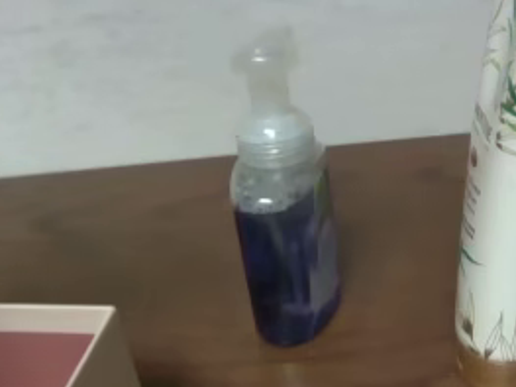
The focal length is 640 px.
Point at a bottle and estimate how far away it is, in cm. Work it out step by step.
Pixel: (281, 189)
Endpoints: (230, 194), (327, 181)
Span in the image = √((327 - 230)² + (194 - 181)²) = 98 px
Real span ≈ 5.4 cm
Distance = focal length × real span / span in the image = 640 × 5.4 / 98 = 35.3 cm
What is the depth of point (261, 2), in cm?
52.9
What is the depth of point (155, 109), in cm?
57.7
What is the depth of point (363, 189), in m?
0.528
